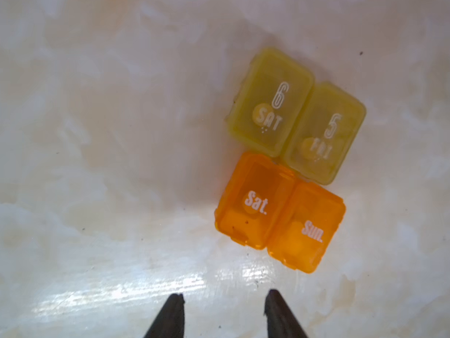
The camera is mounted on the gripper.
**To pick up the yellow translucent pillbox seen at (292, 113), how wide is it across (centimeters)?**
Approximately 3.1 centimeters

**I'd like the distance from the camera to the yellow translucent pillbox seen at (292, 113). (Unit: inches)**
Approximately 4.7 inches

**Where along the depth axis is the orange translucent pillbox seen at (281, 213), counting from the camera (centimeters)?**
Approximately 12.4 centimeters

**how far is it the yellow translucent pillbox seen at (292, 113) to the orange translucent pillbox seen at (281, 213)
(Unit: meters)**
Approximately 0.047 meters

